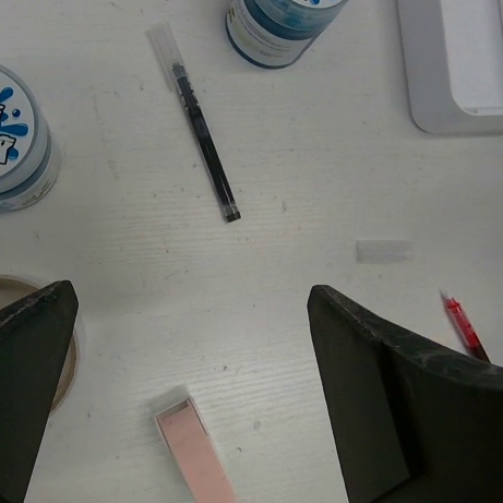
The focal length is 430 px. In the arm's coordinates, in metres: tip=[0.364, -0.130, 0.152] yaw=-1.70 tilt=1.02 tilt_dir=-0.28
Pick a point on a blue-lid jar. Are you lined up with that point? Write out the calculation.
Blue-lid jar: pixel (277, 16)
Going straight down, the gripper lands at: (151, 294)
Gap right in the picture ≈ 0.065 m
Gap up in the picture ≈ 0.161 m
Picture right, in the arm's axes = (cos(yaw), sin(yaw)) = (cos(-1.70), sin(-1.70)) = (-0.129, -0.992)
Picture up, in the arm's axes = (-sin(yaw), cos(yaw)) = (0.992, -0.129)
Move = gap right × picture right + gap up × picture up = 0.065 × (-0.129, -0.992) + 0.161 × (0.992, -0.129) = (0.151, -0.085) m
Target = tip + move = (0.364, -0.130) + (0.151, -0.085) = (0.515, -0.215) m
Distance to move = √(0.151² + (-0.085)²) = 0.173 m
Lined up (within 0.02 m)? 0.173 ≥ 0.02, so no
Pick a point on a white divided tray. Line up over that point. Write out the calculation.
White divided tray: pixel (481, 38)
Going straight down, the gripper lands at: (151, 294)
Gap right in the picture ≈ 0.262 m
Gap up in the picture ≈ 0.205 m
Picture right, in the arm's axes = (cos(yaw), sin(yaw)) = (cos(-1.70), sin(-1.70)) = (-0.129, -0.992)
Picture up, in the arm's axes = (-sin(yaw), cos(yaw)) = (0.992, -0.129)
Move = gap right × picture right + gap up × picture up = 0.262 × (-0.129, -0.992) + 0.205 × (0.992, -0.129) = (0.170, -0.286) m
Target = tip + move = (0.364, -0.130) + (0.170, -0.286) = (0.534, -0.416) m
Distance to move = √(0.170² + (-0.286)²) = 0.333 m
Lined up before moving (within 0.02 m)? 0.333 ≥ 0.02, so no
